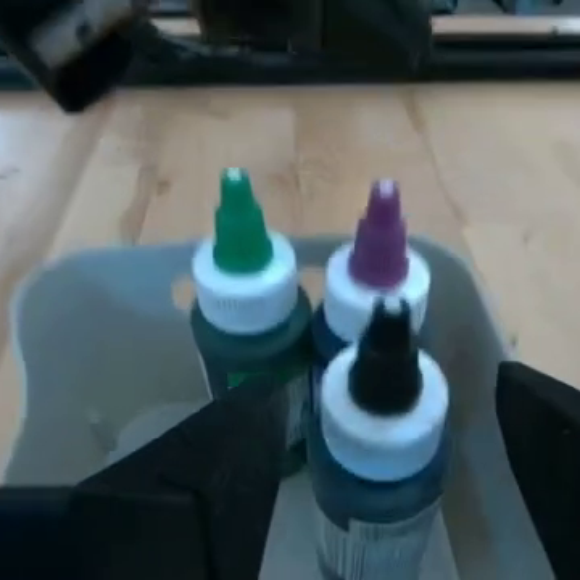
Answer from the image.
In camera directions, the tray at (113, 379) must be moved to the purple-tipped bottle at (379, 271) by 9.4 centimetres right, 3.7 centimetres up and 6.5 centimetres back.
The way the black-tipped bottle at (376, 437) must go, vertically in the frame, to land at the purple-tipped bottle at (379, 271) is up.
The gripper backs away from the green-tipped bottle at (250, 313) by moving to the right.
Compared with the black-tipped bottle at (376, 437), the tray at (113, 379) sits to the left in the photo.
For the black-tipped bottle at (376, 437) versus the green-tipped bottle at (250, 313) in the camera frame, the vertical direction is down.
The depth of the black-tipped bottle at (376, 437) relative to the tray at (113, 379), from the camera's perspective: closer.
